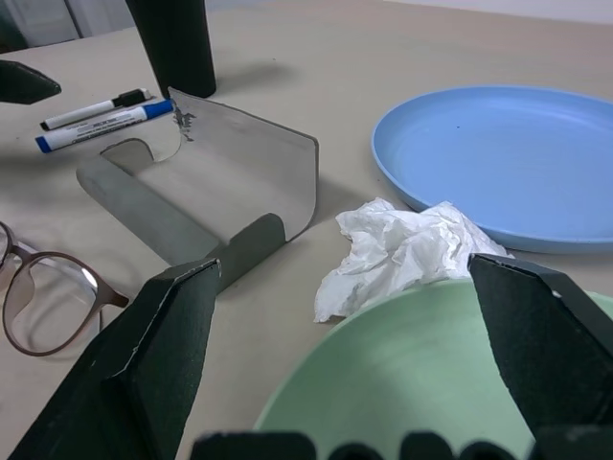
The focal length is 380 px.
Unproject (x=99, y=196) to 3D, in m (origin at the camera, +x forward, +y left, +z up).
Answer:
(0.234, 0.126, 0.020)

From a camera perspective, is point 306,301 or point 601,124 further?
point 601,124

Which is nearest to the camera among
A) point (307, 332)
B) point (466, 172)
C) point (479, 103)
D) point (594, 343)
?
point (594, 343)

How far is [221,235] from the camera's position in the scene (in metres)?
0.214

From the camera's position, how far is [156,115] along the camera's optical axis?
0.360m

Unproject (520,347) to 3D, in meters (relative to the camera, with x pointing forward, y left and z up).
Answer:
(0.079, -0.047, -0.025)

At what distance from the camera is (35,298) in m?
0.191

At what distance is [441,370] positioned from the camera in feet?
0.478

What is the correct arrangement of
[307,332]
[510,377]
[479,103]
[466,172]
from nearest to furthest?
1. [510,377]
2. [307,332]
3. [466,172]
4. [479,103]

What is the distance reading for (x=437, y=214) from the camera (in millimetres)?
172

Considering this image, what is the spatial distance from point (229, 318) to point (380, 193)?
12.4cm

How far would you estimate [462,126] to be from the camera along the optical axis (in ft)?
0.956

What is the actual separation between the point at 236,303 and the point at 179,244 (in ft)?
0.127

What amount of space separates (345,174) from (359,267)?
9.9cm

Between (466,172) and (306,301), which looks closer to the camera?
(306,301)

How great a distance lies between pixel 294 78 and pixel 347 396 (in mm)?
363

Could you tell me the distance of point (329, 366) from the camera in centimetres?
13.5

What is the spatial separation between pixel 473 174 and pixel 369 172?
6.9 cm

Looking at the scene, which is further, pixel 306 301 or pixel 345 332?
pixel 306 301

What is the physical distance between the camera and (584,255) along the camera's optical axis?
0.185 m

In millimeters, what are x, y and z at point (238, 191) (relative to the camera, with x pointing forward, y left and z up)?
(249, 40, 25)

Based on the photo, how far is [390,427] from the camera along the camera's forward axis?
0.132 m

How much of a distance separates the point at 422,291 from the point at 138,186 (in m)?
0.164
